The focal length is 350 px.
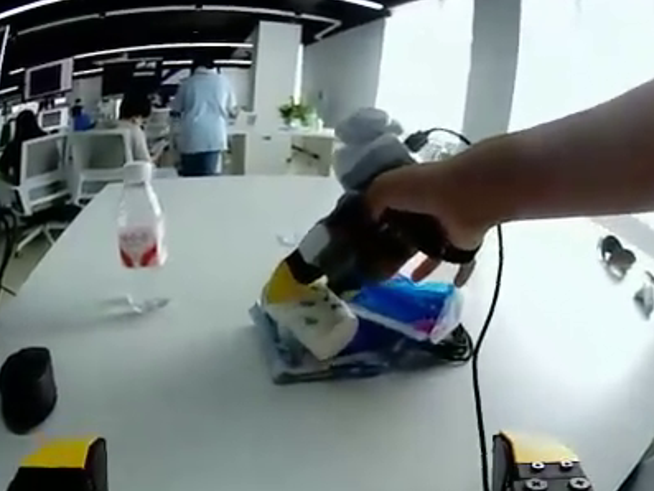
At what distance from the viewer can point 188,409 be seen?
0.25m

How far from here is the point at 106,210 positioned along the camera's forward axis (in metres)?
0.71

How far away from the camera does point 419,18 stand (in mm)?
3569

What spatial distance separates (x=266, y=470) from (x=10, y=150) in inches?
111.71

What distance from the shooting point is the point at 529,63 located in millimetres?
2312

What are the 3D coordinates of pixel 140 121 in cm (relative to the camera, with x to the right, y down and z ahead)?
(-120.4, -87.8, 198.9)

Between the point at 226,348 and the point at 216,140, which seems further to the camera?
the point at 216,140

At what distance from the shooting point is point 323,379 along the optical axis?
1.025 ft

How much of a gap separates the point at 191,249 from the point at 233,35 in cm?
638.3

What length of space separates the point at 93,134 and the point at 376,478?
2.44 m

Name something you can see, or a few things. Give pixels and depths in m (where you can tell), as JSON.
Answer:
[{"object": "white table", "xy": [272, 465], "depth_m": 0.216}, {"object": "tissue pack", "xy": [407, 312], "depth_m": 0.370}, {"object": "black cable", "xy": [476, 389]}, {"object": "clear water bottle", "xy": [140, 239]}]

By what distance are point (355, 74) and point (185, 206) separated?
5.05 m

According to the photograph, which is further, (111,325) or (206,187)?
(206,187)

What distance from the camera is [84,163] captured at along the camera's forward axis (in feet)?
6.45

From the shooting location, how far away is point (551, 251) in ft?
2.77

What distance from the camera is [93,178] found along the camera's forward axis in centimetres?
195.9

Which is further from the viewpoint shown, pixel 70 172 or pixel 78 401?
pixel 70 172

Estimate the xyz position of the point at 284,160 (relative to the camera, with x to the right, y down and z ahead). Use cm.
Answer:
(-41.0, -85.2, 339.5)
